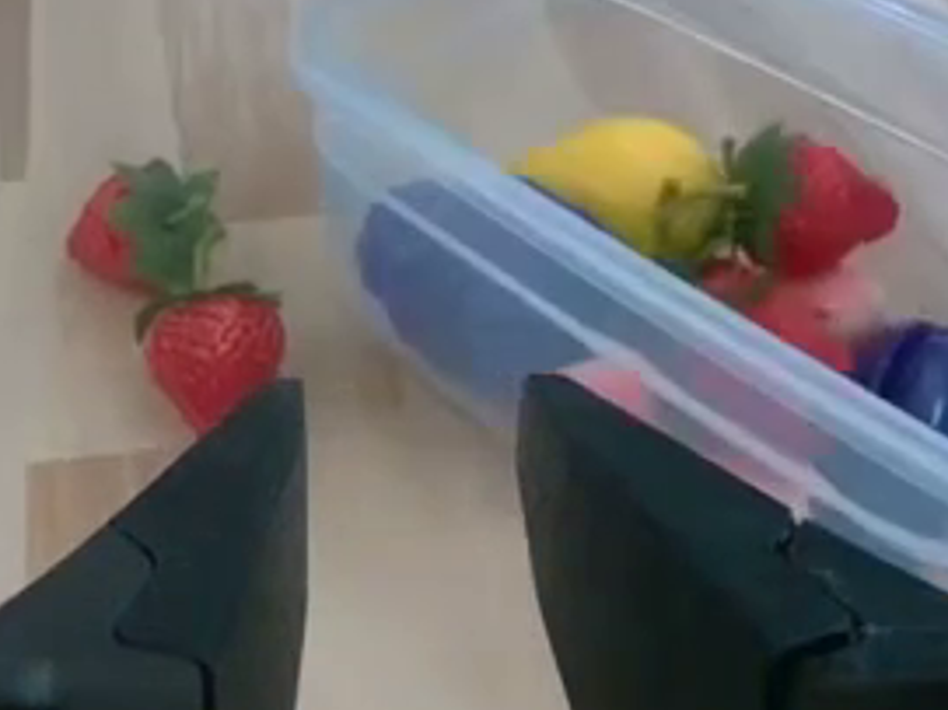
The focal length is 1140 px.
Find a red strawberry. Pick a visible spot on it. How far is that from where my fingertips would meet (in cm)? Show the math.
Where the fingertips would meet: at (419, 419), depth ~ 10.9 cm
Red strawberry: at (215, 341), depth ~ 25.8 cm
Forward = object depth - fingertip depth = 25.8 - 10.9 = 14.9 cm
Right of the fingertips ~ -3.2 cm
Down from the fingertips ~ 0.8 cm
Straight-line distance = sqrt(forward**2 + right**2 + down**2) = sqrt(14.9**2 + (-3.2)**2 + 0.8**2) = 15.3 cm
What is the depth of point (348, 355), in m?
0.288
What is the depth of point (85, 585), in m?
0.066
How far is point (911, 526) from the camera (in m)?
0.189
